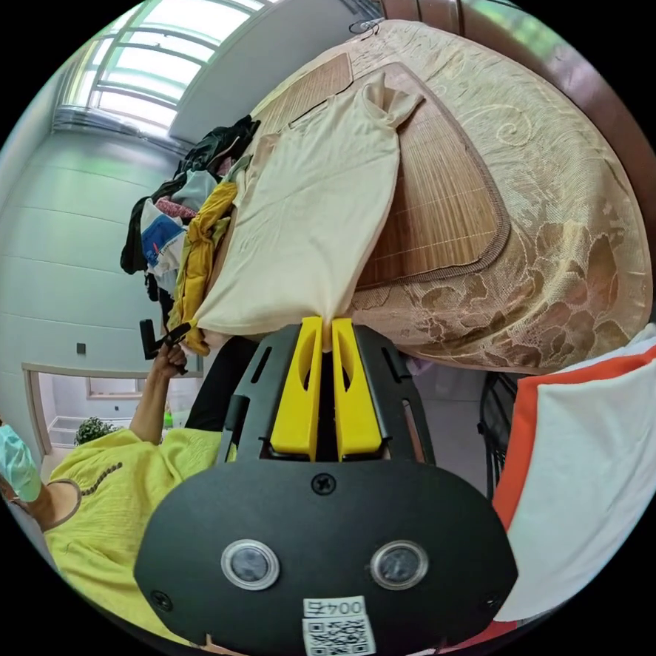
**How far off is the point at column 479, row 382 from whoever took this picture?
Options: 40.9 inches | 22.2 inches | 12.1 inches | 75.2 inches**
22.2 inches

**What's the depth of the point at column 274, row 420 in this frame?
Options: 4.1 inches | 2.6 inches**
2.6 inches

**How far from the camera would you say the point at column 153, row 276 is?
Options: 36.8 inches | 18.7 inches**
36.8 inches

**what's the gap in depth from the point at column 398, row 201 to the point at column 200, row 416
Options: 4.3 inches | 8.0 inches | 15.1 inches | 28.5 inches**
8.0 inches

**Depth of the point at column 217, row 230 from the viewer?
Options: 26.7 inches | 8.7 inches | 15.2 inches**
26.7 inches

